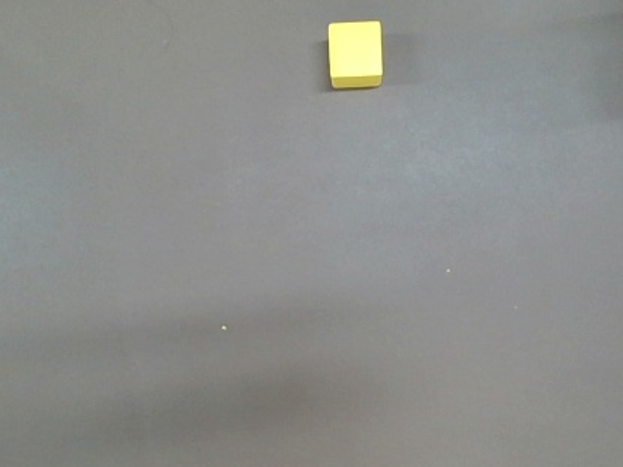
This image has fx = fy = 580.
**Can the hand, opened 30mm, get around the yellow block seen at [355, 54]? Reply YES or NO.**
NO

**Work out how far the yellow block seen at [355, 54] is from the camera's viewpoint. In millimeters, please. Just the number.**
543

